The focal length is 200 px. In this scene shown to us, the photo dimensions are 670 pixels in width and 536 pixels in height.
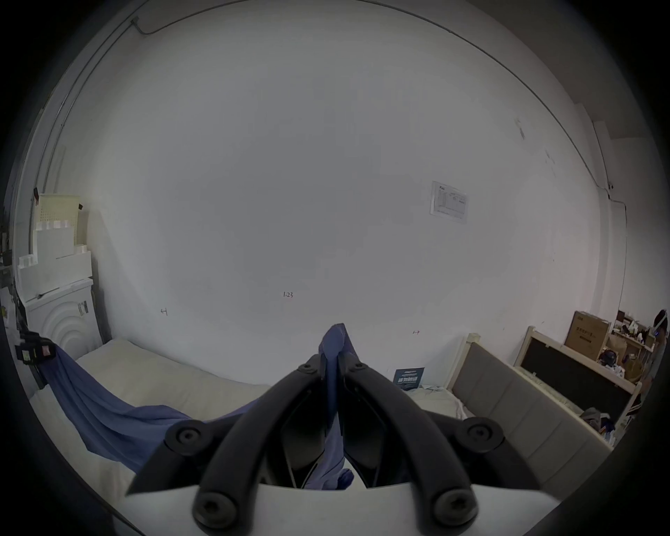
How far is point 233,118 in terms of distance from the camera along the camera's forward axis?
64.4cm

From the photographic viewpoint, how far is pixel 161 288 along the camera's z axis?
0.718 meters

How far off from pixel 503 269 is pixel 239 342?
146.1 cm

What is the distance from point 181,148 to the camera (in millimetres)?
633

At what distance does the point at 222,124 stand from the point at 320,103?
0.447 meters

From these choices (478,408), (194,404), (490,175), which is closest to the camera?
(194,404)

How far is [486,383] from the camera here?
633 millimetres

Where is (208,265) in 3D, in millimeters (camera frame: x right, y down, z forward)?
(-541, -15, 734)

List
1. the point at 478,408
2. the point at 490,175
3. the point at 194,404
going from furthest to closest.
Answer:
1. the point at 490,175
2. the point at 478,408
3. the point at 194,404

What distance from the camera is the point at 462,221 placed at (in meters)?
0.825

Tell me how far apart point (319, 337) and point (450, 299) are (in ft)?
2.177

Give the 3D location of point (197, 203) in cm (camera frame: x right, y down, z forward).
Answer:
(-59.1, -27.9, 69.1)

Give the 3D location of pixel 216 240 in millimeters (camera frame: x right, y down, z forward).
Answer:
(-493, -117, 725)

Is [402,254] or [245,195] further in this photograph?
[402,254]

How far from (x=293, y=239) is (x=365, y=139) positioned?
20.56 inches

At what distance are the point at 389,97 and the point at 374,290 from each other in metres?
0.920

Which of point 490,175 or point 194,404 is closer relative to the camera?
point 194,404

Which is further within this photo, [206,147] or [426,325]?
[426,325]

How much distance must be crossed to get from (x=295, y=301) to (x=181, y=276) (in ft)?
1.786

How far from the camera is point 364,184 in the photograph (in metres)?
0.755

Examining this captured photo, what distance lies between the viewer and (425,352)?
0.906 metres

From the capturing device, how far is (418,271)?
32.88 inches

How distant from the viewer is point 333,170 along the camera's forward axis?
0.734 meters
